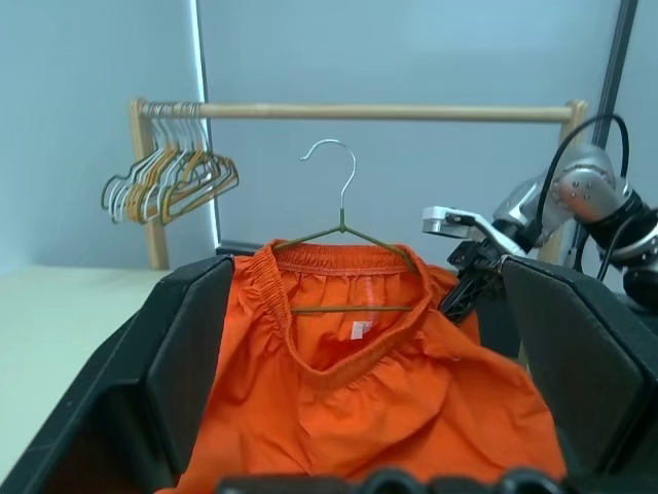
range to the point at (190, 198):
0.773 m
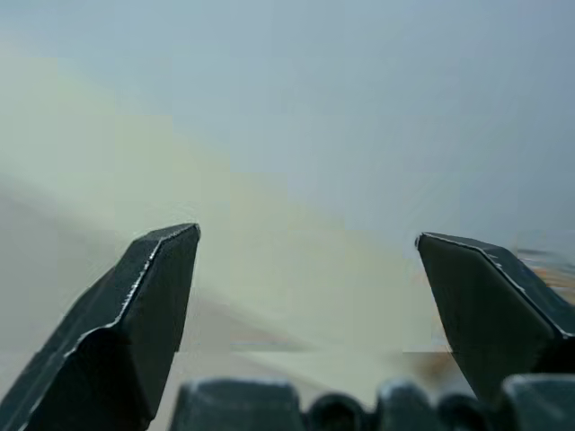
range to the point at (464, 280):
0.081 m
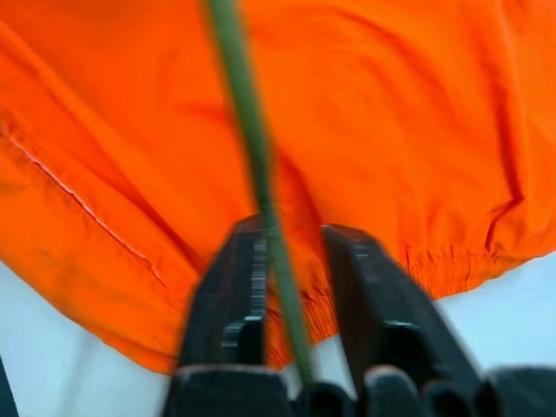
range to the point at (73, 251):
0.134 m
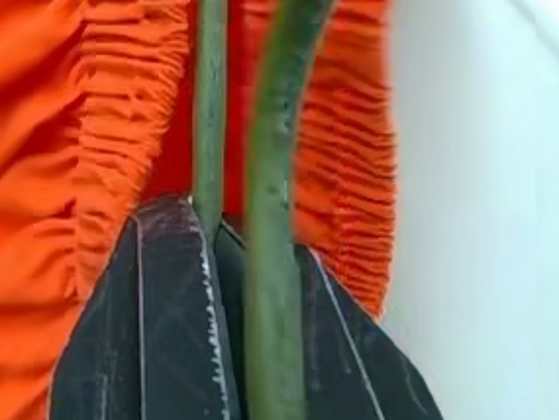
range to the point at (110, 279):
0.073 m
